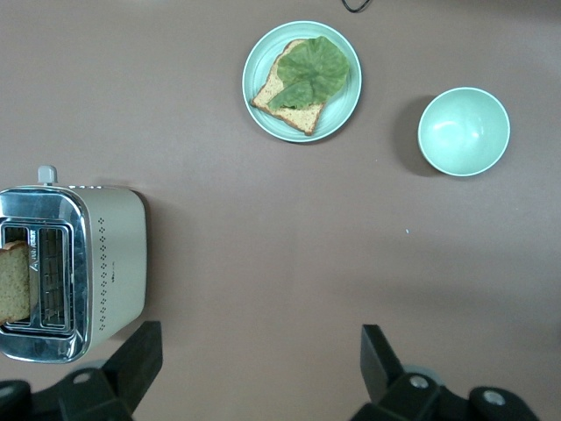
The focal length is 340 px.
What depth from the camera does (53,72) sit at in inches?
25.02

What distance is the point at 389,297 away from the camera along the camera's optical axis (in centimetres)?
60.0

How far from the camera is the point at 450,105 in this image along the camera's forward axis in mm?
549

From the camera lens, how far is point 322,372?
620mm

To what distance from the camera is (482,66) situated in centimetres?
56.3

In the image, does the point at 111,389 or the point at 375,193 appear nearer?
the point at 111,389

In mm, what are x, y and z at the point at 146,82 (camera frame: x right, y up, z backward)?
(-250, 243, -620)

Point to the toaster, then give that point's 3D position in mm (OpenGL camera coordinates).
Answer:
[80,272], at (-282, -81, -468)

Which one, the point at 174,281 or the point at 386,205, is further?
the point at 174,281

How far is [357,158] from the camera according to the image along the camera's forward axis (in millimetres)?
592

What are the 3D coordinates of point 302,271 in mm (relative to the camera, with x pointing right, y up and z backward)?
(35, -103, -612)

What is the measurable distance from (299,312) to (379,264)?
16.8 cm

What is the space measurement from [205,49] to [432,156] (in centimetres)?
43.6

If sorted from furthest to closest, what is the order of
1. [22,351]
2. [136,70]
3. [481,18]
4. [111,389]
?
1. [136,70]
2. [481,18]
3. [22,351]
4. [111,389]

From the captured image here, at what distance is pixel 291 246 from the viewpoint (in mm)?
612

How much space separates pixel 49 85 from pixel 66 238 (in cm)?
35.6

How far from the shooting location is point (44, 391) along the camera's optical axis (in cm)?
10.6

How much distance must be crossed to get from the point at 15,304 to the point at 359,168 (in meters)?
0.561
